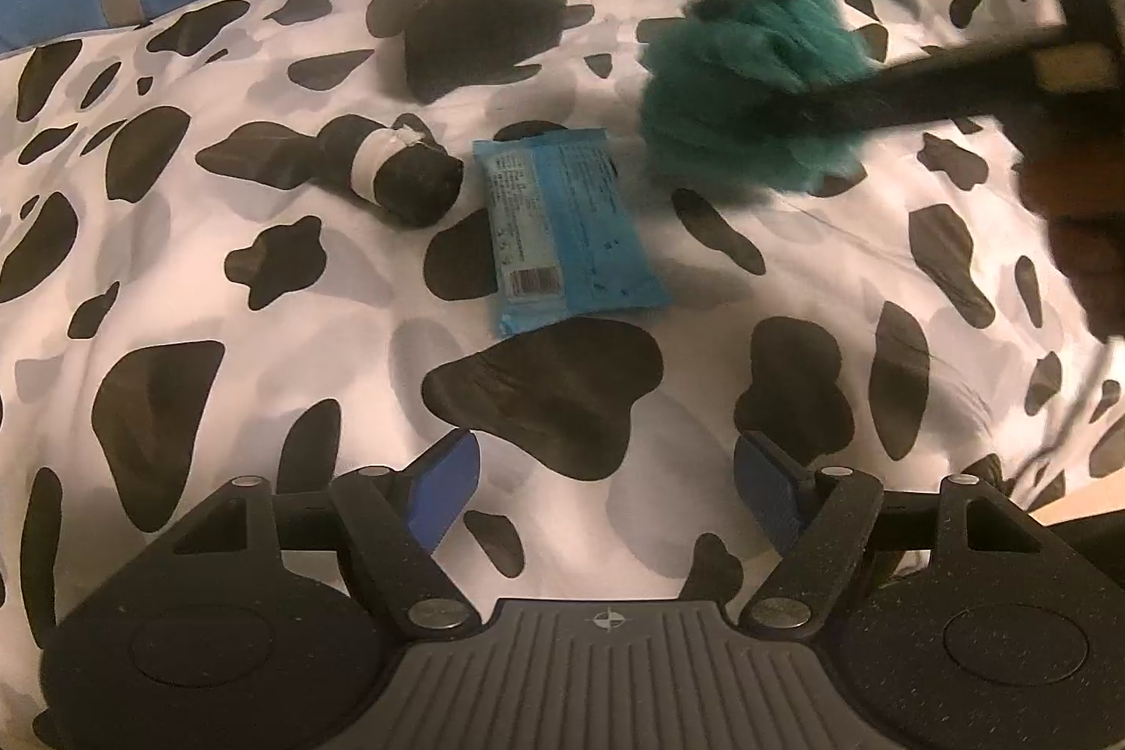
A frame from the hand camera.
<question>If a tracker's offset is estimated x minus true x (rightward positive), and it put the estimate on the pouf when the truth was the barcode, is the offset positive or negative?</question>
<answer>positive</answer>
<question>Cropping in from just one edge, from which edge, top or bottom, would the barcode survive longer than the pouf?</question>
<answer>top</answer>
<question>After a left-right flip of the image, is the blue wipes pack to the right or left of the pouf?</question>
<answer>right</answer>
